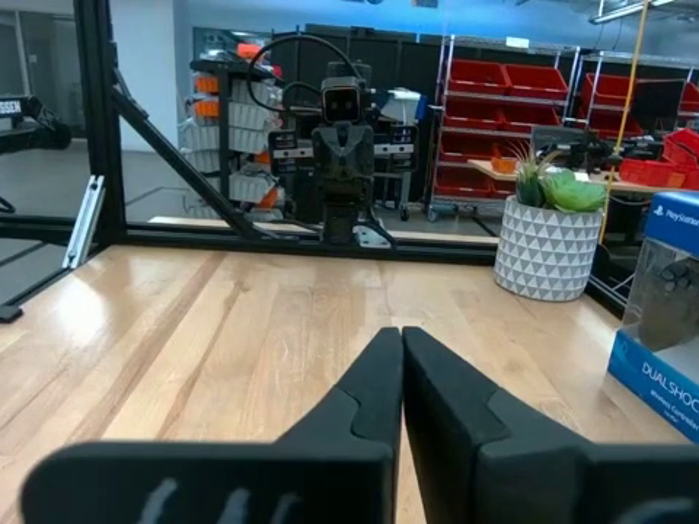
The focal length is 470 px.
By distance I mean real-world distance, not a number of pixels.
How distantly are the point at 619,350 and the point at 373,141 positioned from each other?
35.1cm

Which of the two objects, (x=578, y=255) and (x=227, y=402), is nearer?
(x=227, y=402)

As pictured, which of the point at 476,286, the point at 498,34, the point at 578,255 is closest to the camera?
the point at 578,255

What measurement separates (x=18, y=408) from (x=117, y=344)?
108mm

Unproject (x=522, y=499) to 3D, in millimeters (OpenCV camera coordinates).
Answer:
(17, 23, 46)

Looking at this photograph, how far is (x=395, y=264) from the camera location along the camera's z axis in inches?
29.30

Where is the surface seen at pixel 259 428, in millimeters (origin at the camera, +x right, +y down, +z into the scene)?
(-68, 127, 356)

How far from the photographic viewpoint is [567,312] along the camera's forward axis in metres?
0.61

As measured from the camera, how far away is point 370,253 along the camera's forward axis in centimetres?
75.8

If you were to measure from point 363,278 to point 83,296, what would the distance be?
0.36 metres

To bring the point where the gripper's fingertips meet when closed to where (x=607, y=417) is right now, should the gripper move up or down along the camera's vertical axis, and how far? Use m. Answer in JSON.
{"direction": "down", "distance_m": 0.114}

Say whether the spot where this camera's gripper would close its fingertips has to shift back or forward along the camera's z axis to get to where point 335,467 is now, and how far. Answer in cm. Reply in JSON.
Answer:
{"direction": "back", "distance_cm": 7.4}

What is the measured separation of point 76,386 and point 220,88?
8.188 ft

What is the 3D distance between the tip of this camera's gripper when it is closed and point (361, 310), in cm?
46.6

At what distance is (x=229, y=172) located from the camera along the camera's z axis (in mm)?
2857

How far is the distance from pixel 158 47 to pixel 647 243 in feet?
15.88

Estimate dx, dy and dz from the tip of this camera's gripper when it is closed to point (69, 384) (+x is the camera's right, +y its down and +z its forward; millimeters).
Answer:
(-245, 83, 281)

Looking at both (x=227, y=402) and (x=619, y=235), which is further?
(x=619, y=235)

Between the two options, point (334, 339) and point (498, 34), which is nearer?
point (334, 339)

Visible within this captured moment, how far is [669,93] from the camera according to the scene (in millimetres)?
3575

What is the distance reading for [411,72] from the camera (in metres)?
4.03

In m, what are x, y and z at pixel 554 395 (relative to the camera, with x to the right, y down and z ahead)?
(0.187, 0.122, 0.427)

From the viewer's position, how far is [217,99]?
8.746 feet

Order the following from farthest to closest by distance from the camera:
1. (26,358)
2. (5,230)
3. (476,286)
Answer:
(5,230) > (476,286) > (26,358)

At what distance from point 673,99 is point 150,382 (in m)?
4.35

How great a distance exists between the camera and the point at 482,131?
413.0cm

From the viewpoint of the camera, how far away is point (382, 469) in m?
0.04
